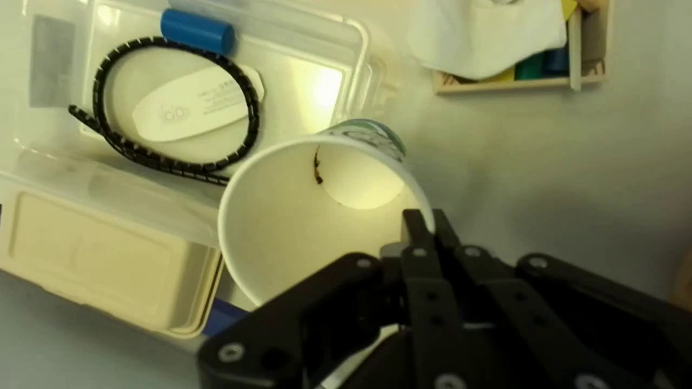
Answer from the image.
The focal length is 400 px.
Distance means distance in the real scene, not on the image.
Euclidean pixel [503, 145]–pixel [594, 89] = 92 mm
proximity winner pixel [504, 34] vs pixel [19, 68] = pixel [504, 34]
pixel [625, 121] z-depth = 367 mm
